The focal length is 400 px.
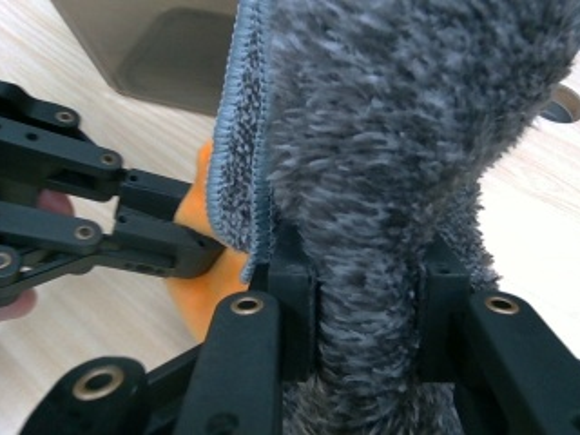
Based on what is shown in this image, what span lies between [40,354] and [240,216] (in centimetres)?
18.9

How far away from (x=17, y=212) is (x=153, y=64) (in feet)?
0.60

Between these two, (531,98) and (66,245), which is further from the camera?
(66,245)

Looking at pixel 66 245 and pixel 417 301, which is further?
pixel 66 245

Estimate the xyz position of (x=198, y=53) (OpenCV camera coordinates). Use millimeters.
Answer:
(-57, -103, 251)

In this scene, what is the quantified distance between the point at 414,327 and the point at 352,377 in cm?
1.6

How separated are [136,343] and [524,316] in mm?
205

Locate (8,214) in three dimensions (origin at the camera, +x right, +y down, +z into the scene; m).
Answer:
(-0.082, -0.001, 0.121)

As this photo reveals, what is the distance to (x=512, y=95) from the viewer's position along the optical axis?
0.06 meters

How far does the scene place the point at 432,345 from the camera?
0.248ft

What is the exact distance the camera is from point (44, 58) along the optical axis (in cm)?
34.0

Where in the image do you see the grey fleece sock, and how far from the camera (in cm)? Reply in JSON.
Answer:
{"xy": [406, 116], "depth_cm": 6.5}

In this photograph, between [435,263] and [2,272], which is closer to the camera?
[435,263]

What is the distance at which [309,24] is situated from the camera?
6.5 cm

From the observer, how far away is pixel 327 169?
2.85 inches

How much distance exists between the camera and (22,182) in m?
0.15

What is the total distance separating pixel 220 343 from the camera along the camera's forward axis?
6.1 cm

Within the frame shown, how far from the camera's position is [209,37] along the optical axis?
235mm
